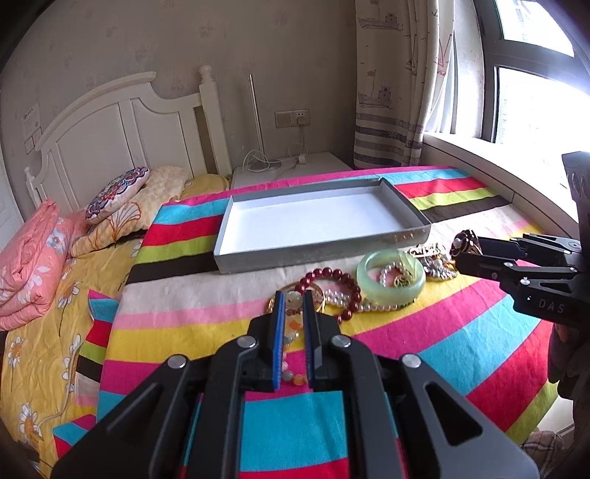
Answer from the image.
What's the camera's distance to the point at (431, 409)?
4 centimetres
Tell me how far into the scene the point at (298, 48) sits, measured from the camera.
80 centimetres
How much distance lies between the point at (227, 309) and the point at (367, 406), point to point?
22 centimetres
how far between the point at (431, 409) and the point at (337, 70)
127 centimetres
Depth reading at the point at (337, 70)?
90 centimetres
What distance separates the point at (437, 99) from the camera?
54 centimetres
